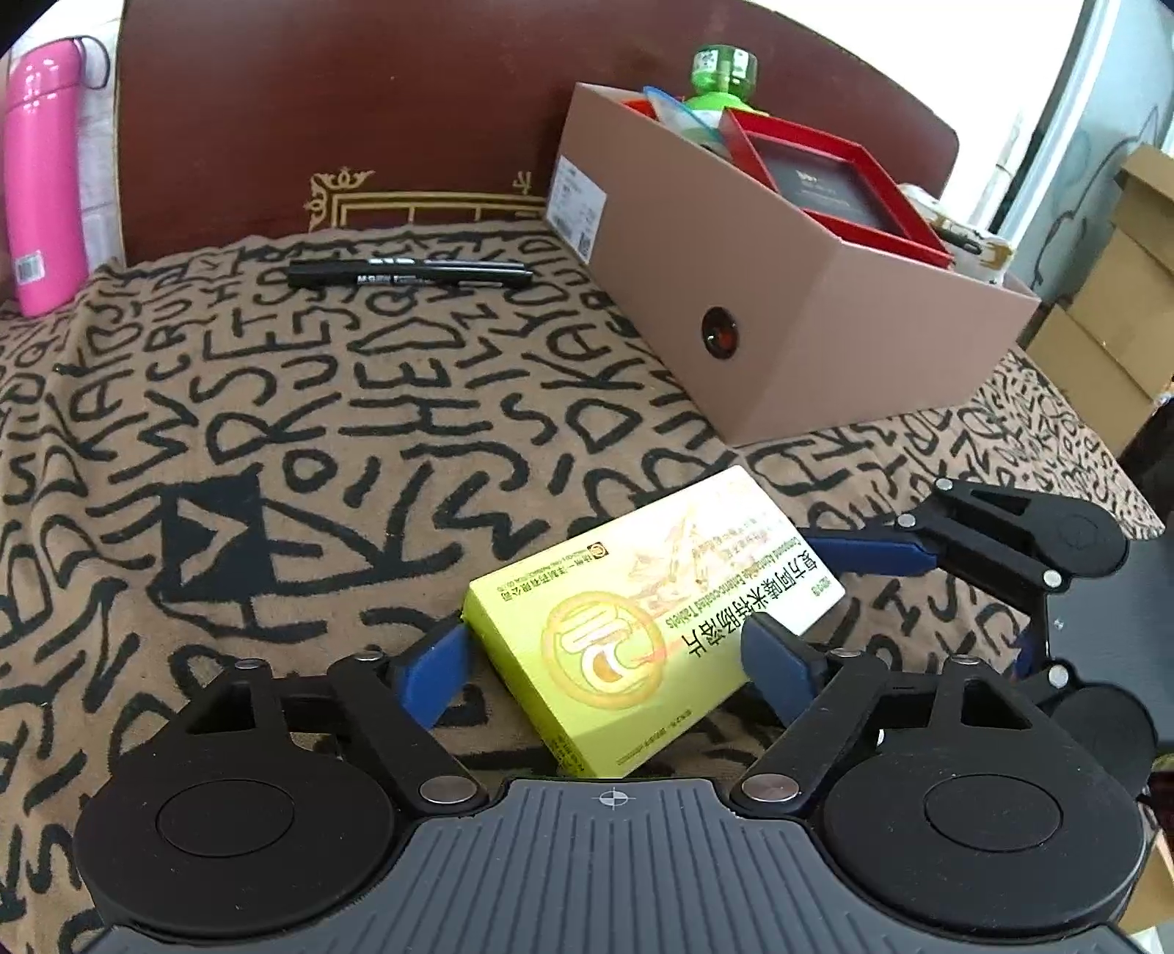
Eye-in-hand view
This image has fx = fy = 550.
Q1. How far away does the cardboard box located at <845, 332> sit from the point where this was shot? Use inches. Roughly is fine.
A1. Looks like 9 in.

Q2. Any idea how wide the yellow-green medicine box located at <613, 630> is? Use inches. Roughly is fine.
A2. 2 in

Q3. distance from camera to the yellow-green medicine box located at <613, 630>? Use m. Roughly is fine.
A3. 0.14 m from the camera.

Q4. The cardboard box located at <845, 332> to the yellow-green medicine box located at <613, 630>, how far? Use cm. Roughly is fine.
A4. I'd say 18 cm.

